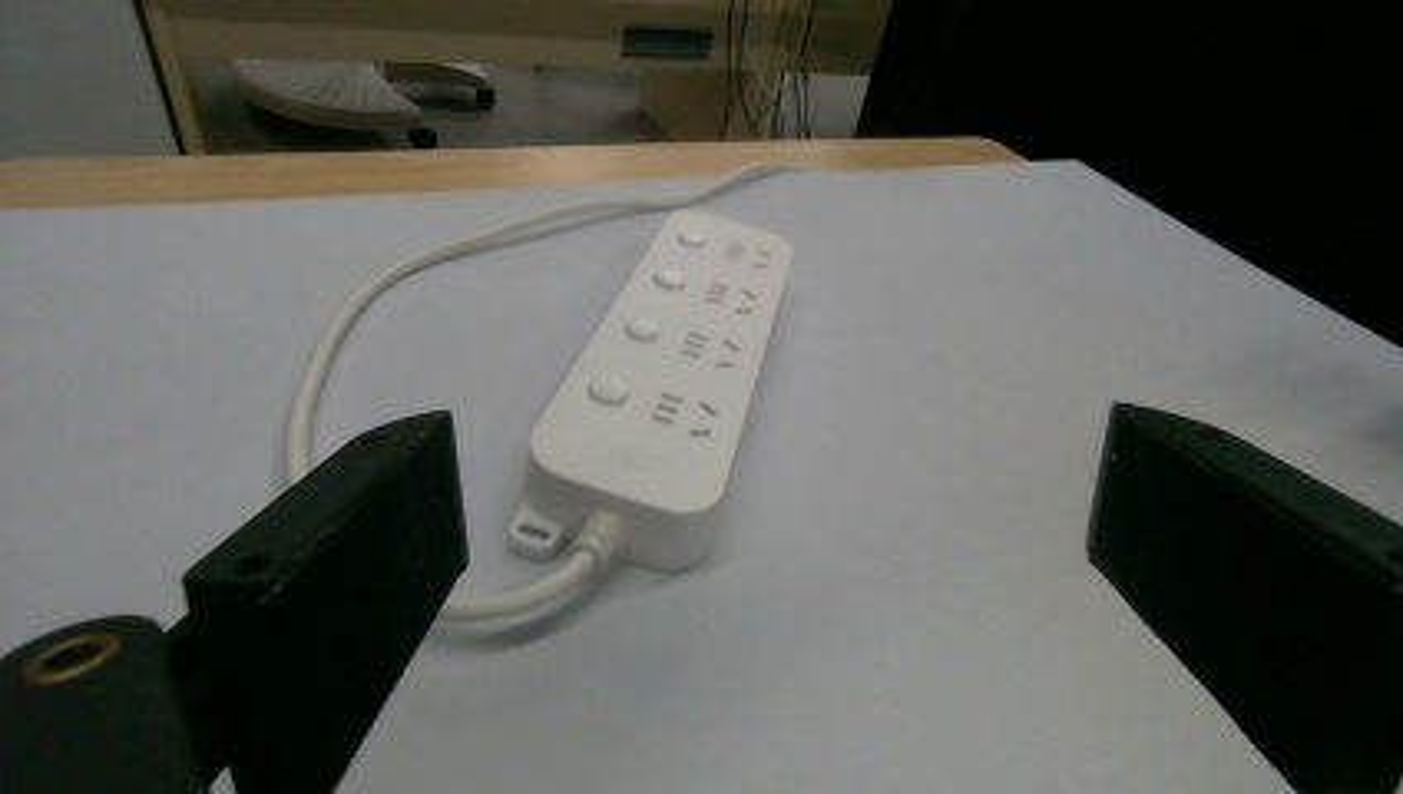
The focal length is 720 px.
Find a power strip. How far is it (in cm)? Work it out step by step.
Location: (636, 438)
Edges: (570, 371), (742, 420)
Size in the image = sqrt((742 - 570)^2 + (420 - 371)^2) = 179 px
True size: about 6.6 cm
Distance = focal length * true size / size in the image = 720 * 6.6 / 179 = 26.5 cm
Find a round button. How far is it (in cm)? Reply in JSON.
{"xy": [607, 388], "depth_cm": 25.8}
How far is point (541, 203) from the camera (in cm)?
41.4
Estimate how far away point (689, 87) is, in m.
1.912
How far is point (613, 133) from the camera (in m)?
2.048
